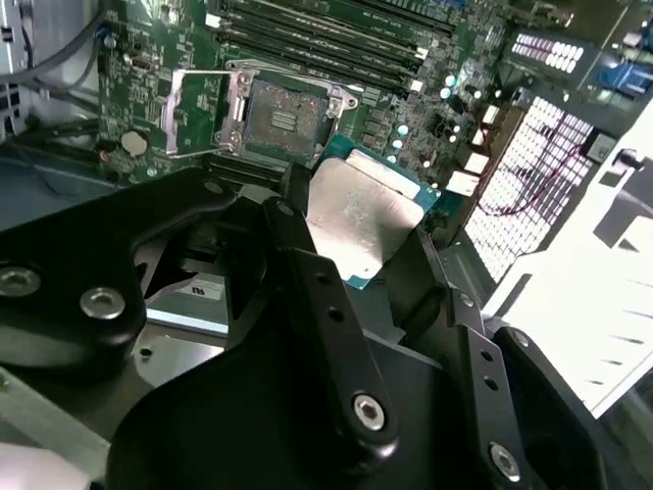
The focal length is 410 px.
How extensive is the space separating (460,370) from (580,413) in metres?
0.032

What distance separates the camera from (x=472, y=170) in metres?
0.318

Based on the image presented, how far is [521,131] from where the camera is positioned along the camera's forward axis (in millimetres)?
286

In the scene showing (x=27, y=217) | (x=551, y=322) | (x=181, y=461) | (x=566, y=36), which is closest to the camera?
(x=181, y=461)

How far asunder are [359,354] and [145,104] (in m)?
0.312

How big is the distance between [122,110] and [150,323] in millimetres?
182

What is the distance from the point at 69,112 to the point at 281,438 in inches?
14.60

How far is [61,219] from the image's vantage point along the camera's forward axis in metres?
0.075

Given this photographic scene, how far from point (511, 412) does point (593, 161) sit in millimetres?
164

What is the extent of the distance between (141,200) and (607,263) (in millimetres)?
479

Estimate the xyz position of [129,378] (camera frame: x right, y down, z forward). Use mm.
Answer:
(-32, 23, 66)

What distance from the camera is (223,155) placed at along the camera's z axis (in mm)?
338

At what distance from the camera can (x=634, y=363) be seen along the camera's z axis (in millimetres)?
512

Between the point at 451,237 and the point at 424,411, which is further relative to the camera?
the point at 451,237

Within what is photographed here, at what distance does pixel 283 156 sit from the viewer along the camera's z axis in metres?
0.338

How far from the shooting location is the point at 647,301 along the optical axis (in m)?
0.456

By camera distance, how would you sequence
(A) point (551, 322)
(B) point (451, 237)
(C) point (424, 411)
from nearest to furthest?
(C) point (424, 411)
(B) point (451, 237)
(A) point (551, 322)

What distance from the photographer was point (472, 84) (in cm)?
30.9

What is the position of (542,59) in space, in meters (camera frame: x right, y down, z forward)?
(0.133, -0.111, 0.245)

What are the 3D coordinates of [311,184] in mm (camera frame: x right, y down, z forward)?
(-5, -21, 145)

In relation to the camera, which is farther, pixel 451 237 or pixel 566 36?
pixel 451 237

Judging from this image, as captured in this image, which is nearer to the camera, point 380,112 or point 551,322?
point 380,112

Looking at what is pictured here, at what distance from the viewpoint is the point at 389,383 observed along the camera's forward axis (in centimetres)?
8.1
